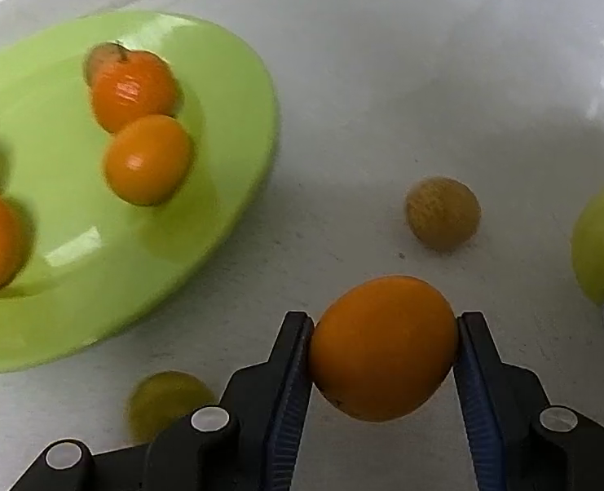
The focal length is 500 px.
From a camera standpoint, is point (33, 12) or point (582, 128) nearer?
point (582, 128)

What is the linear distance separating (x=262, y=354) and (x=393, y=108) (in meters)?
0.136

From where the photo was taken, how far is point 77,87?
0.820ft

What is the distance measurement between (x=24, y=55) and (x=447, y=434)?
11.67 inches

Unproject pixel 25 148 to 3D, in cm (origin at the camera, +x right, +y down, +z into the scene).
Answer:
(-14.3, -4.5, 22.5)

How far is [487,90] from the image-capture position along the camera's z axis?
24.0cm

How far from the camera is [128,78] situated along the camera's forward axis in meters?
0.200

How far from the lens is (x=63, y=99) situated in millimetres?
245

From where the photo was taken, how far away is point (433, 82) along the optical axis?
9.63 inches

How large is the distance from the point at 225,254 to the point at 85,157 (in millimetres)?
90

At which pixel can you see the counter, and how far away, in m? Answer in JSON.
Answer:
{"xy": [471, 53], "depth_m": 0.262}

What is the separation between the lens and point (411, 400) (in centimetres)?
10.6

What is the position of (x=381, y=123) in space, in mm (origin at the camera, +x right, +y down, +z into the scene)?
(37, -57, 227)

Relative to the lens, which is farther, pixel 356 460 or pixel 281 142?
pixel 281 142

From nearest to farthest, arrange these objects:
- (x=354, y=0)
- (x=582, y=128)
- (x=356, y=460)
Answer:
1. (x=356, y=460)
2. (x=582, y=128)
3. (x=354, y=0)

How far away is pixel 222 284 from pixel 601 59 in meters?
0.265

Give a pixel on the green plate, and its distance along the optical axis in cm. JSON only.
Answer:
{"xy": [227, 102], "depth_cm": 21.8}

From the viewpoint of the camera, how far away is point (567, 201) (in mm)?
193

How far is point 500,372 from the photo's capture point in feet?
0.304
